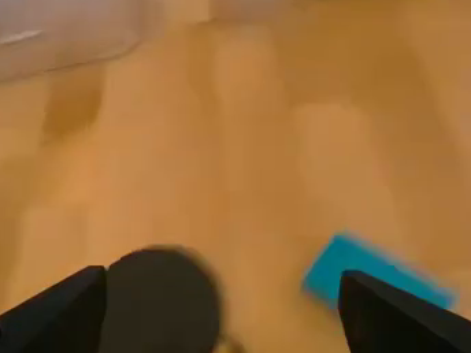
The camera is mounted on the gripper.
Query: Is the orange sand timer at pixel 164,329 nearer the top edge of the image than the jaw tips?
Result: No.
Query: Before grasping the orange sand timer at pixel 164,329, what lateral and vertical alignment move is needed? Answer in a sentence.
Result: Move 0.6 in to the left and 1.0 in down.
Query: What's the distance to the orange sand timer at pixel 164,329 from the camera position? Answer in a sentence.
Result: That's 5.3 in.
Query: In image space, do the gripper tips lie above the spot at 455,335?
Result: Yes.
